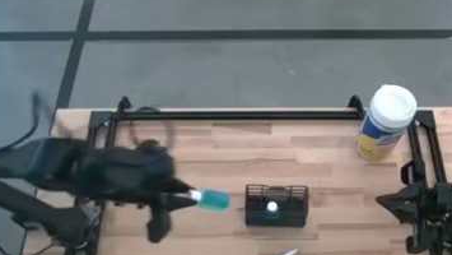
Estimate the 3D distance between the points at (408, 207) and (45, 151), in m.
0.646
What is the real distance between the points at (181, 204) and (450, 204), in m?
0.488
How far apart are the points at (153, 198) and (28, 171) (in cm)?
18.8
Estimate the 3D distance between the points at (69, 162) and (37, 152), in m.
0.045
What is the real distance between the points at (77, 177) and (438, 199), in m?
0.619
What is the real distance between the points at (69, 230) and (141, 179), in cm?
36.8
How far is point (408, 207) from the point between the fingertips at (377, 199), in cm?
5.9
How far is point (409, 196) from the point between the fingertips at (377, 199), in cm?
6.2
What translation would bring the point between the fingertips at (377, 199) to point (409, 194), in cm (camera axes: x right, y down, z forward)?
6.2, -1.0, -0.5
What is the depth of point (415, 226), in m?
0.797
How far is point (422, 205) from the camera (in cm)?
81.7
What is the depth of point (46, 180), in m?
0.580
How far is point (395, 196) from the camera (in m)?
0.804
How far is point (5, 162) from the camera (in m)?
0.606
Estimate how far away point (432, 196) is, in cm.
79.3
